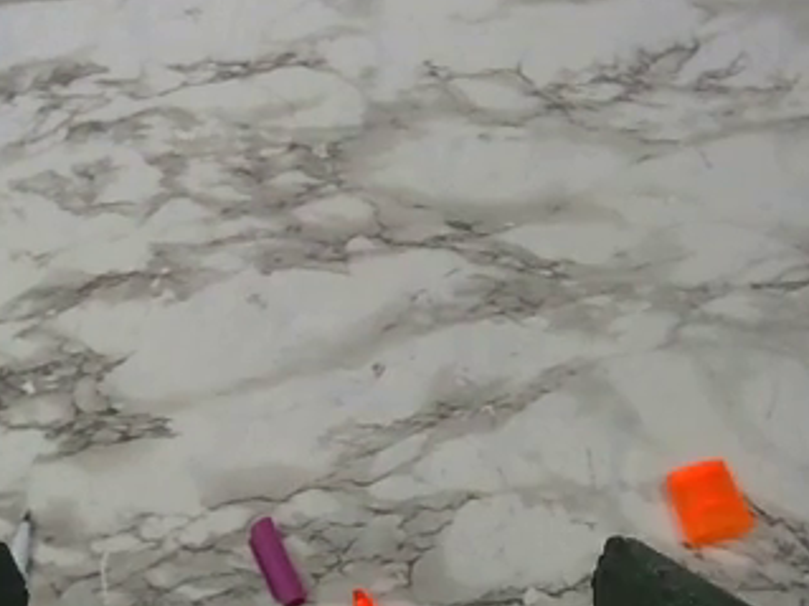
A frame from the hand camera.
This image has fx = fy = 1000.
Q: Verify: width of the orange cap at (706, 500) > 1 cm?
A: Yes.
Q: What depth does the camera see the orange cap at (706, 500) at?
A: 40.3 cm.
Q: How long would a straight line from the orange cap at (706, 500) to the magenta cap at (277, 561) be?
A: 18.1 cm.
